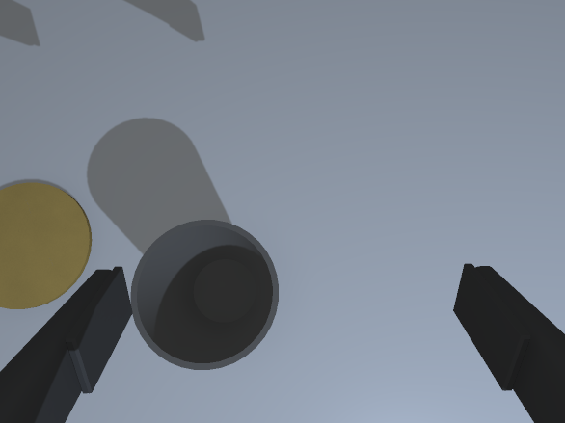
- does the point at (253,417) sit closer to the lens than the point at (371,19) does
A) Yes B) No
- A
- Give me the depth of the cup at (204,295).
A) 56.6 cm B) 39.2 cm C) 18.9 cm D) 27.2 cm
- D
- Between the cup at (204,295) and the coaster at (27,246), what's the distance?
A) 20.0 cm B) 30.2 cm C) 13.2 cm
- C
